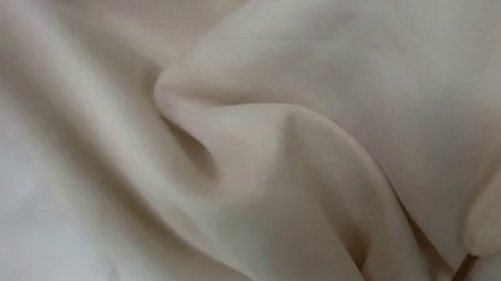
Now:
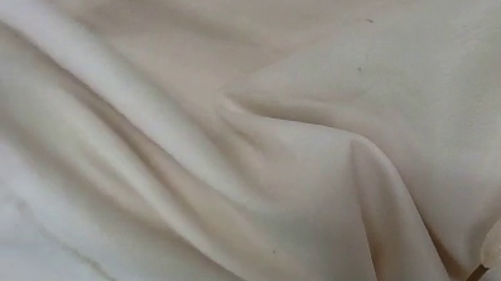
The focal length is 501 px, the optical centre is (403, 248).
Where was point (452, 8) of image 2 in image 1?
out of view
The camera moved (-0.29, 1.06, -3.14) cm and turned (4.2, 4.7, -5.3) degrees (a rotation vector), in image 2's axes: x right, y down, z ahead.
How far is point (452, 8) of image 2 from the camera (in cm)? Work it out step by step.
In image 1: out of view, so can't triangulate
Depth by eye ≈ 12.7 cm
